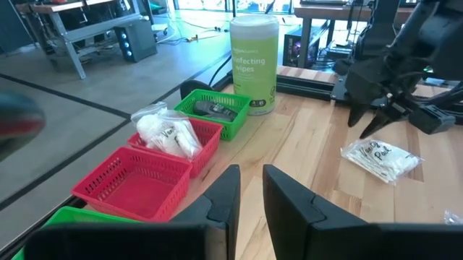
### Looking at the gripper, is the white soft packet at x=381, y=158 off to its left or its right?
right

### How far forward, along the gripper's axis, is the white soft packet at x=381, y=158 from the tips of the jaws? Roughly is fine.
roughly 28 cm

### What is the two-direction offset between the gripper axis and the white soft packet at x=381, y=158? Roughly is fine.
25 cm right / 13 cm down

